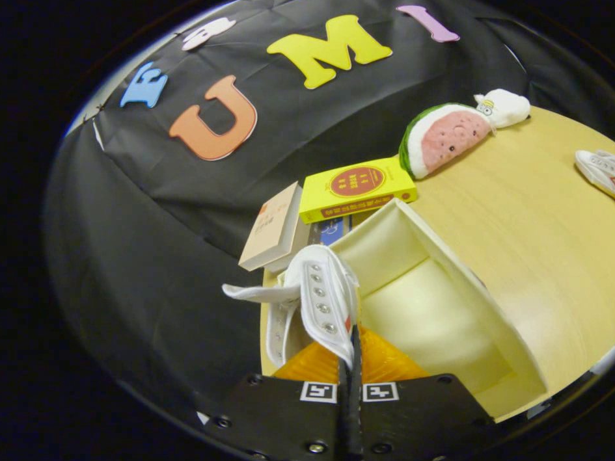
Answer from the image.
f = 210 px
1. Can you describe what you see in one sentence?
My gripper is at a white shoe by an open cream box on a wooden table, with books, plush toys and another white shoe nearby and colourful letters on a black cloth behind.
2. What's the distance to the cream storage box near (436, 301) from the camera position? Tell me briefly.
Roughly 244 millimetres.
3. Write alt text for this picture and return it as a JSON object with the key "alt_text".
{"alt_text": "Fisheye view of a gripper at a white shoe beside an open cream box, with books and plush toys on a wooden table and colourful letters on black cloth."}
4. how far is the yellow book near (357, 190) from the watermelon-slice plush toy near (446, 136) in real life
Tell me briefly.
roughly 259 millimetres
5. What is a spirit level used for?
A spirit level is used to check whether a surface is perfectly horizontal or vertical.
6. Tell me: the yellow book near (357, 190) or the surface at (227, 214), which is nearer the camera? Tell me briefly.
The yellow book near (357, 190), I think.
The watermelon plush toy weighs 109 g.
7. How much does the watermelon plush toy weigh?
109 g
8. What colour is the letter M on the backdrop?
The letter M is yellow.
